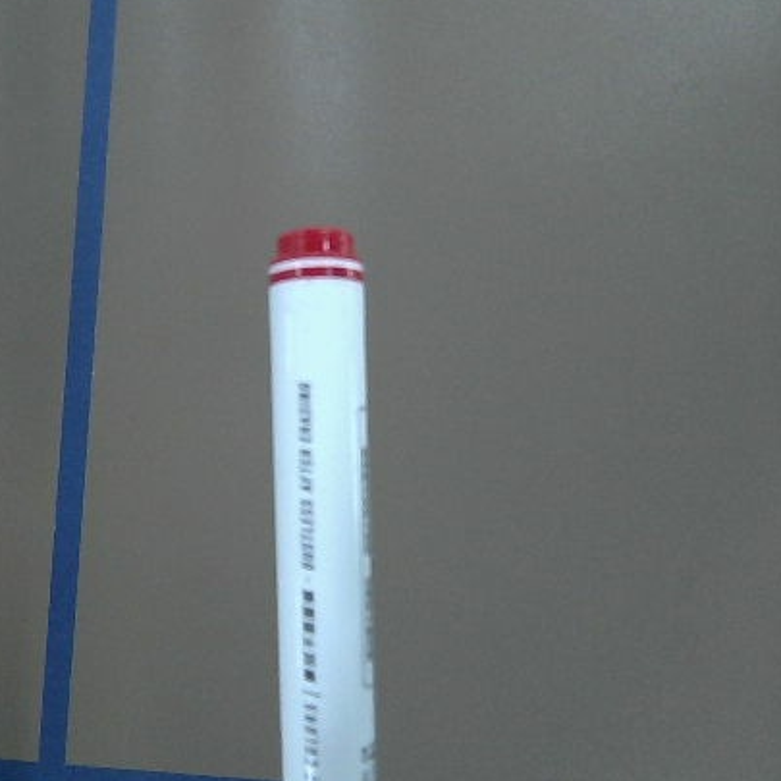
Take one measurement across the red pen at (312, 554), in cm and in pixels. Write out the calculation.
Real size ~ 1.3 cm
Edges: (276, 555), (369, 553)
Size in pixels = sqrt((369 - 276)**2 + (555 - 553)**2) = 93 px
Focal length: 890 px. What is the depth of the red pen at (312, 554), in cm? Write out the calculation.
Distance from the camera = focal length * real size / size in pixels = 890 * 1.3 / 93 = 12.4 cm
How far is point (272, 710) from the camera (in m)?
0.33
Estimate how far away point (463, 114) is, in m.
0.33
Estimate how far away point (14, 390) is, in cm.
33.4
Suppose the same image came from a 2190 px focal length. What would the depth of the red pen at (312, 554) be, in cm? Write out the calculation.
Distance from the camera = focal length * real size / size in pixels = 2190 * 1.3 / 93 = 30.6 cm
